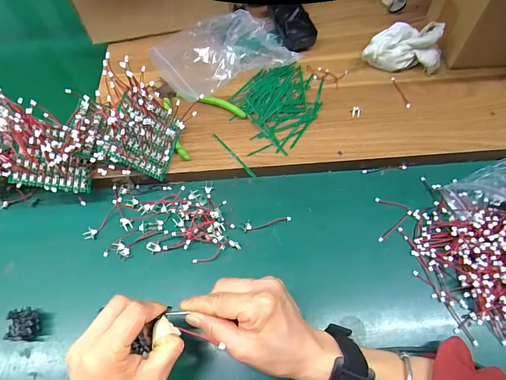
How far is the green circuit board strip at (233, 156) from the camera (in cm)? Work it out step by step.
Endpoints: (213, 134), (254, 177)
Physical span ~ 7.8 cm
Span in pixels = sqrt((254 - 213)**2 + (177 - 134)**2) = 59 px
Focal length ~ 330 px
Distance from the camera = focal length * physical span / span in pixels = 330 * 7.8 / 59 = 43.6 cm
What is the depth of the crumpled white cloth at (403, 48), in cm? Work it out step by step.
Endpoints: (360, 54), (440, 59)
Physical span ~ 11.3 cm
Span in pixels = sqrt((440 - 360)**2 + (59 - 54)**2) = 80 px
Distance from the camera = focal length * physical span / span in pixels = 330 * 11.3 / 80 = 46.6 cm
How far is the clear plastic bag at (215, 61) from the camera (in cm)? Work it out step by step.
Endpoints: (160, 76), (273, 31)
Physical span ~ 18.0 cm
Span in pixels = sqrt((273 - 160)**2 + (76 - 31)**2) = 122 px
Distance from the camera = focal length * physical span / span in pixels = 330 * 18.0 / 122 = 48.7 cm
